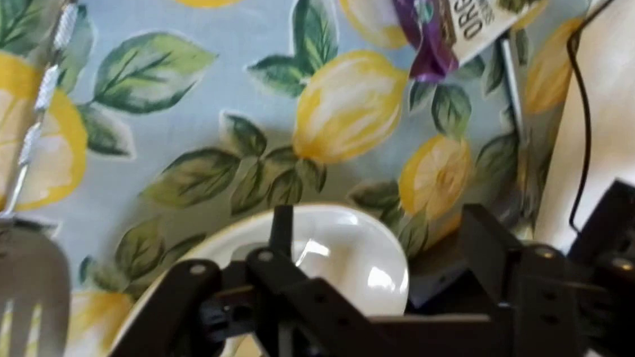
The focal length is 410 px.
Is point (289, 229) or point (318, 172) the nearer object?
point (289, 229)

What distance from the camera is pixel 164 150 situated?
0.213m

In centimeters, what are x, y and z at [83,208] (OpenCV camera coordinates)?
(-11.9, 1.5, 20.6)

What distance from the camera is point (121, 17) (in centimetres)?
17.8

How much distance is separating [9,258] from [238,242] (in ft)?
0.360

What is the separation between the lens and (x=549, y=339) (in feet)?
0.264

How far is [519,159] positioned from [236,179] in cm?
26.1

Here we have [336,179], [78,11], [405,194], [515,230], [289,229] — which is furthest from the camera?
[515,230]

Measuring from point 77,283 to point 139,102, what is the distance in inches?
4.22

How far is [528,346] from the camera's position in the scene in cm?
7.8

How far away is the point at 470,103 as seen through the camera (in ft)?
1.028

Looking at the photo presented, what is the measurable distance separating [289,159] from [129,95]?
9.8cm

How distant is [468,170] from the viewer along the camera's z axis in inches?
13.71

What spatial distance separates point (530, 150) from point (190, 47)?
12.21 inches

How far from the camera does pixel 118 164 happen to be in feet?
0.672

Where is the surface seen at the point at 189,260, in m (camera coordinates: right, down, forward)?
(-0.036, 0.023, 0.114)

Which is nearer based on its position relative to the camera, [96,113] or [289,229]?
[289,229]

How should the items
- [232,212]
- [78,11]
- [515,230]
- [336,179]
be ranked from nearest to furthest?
[78,11], [232,212], [336,179], [515,230]

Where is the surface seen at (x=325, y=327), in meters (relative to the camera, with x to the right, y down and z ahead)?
(0.002, 0.031, 0.086)

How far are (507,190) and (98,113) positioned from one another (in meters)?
0.333

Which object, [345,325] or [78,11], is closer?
[345,325]

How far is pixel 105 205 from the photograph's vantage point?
0.211 metres

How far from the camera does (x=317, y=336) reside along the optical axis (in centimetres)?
8.3
